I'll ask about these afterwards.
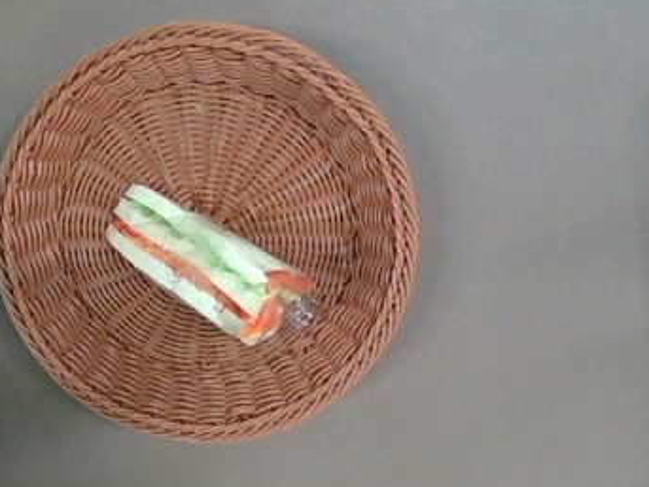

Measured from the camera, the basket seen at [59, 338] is 51.6 centimeters away.
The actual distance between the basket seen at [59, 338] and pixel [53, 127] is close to 15.1 centimeters.
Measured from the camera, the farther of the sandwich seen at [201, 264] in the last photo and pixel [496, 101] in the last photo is pixel [496, 101] in the last photo.
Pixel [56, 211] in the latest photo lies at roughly 52.2 centimeters from the camera.
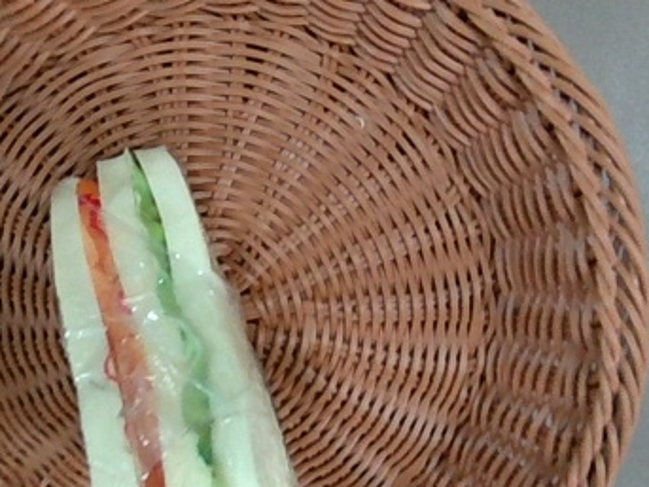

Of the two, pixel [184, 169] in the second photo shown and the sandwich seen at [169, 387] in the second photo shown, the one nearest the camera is the sandwich seen at [169, 387] in the second photo shown.
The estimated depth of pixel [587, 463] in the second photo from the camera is 24.2 centimeters.
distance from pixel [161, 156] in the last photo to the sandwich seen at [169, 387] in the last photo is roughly 8.5 centimeters
